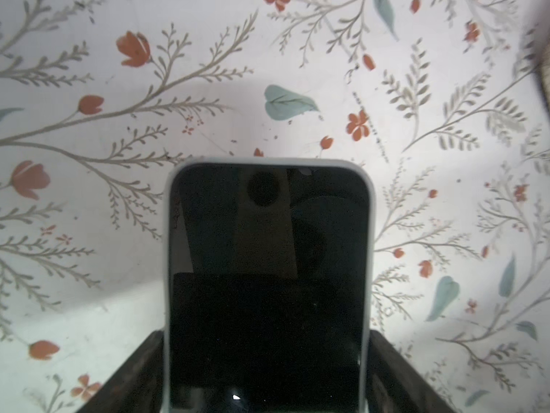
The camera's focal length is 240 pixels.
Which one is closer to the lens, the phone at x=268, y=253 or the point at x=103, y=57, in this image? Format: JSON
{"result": "phone at x=268, y=253"}
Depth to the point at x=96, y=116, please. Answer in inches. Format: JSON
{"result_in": 4.3}
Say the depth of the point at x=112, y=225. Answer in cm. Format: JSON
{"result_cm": 11.3}
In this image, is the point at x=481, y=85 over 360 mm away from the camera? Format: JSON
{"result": false}
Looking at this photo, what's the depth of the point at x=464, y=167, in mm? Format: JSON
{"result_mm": 163}
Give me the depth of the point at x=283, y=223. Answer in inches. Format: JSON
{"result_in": 3.1}
